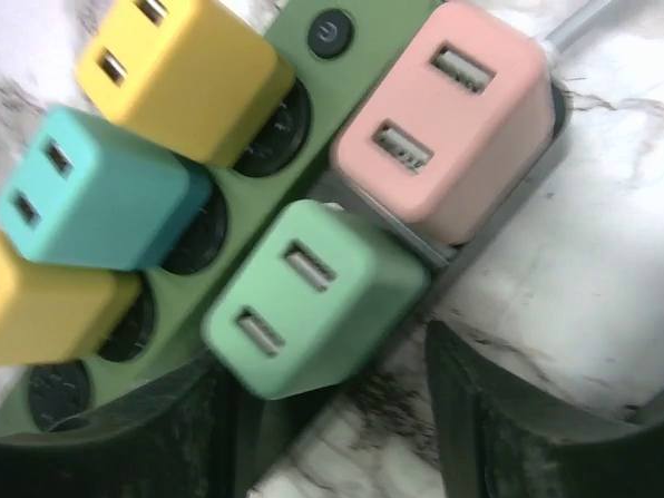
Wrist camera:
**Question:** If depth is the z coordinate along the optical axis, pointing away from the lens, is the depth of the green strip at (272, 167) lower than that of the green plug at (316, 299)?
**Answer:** no

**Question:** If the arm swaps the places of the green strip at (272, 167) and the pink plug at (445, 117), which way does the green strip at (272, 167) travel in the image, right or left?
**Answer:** right

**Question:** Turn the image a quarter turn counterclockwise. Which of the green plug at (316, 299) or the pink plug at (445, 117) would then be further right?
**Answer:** the green plug

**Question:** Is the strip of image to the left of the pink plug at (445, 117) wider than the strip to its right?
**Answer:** yes

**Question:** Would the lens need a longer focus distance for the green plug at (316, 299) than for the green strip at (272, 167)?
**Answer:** no

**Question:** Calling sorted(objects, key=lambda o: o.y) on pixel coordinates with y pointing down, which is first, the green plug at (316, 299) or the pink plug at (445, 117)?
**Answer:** the pink plug

